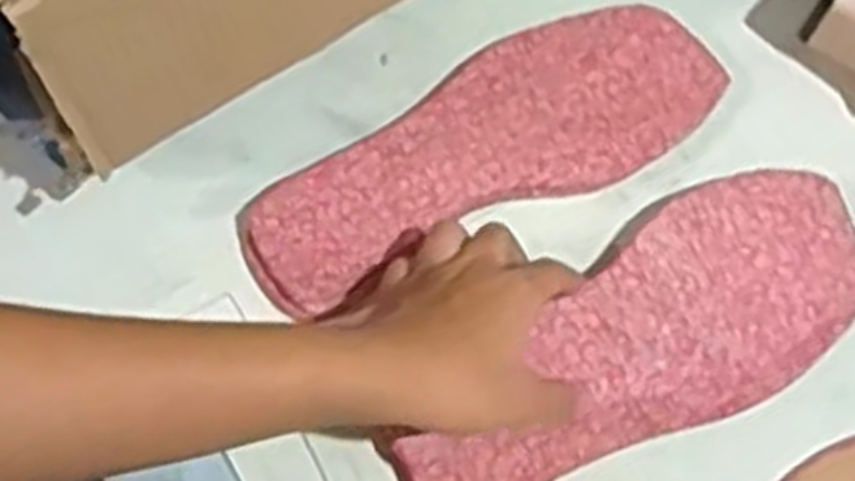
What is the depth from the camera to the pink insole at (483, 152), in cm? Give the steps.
Edges: (242, 251), (702, 47)
Real span across the line of sight ~ 24.6 cm
Span in the image = sqrt((702 - 242)**2 + (251 - 47)**2) = 503 px
Focal length ~ 1240 px
Distance = focal length * real span / span in the image = 1240 * 24.6 / 503 = 60.6 cm
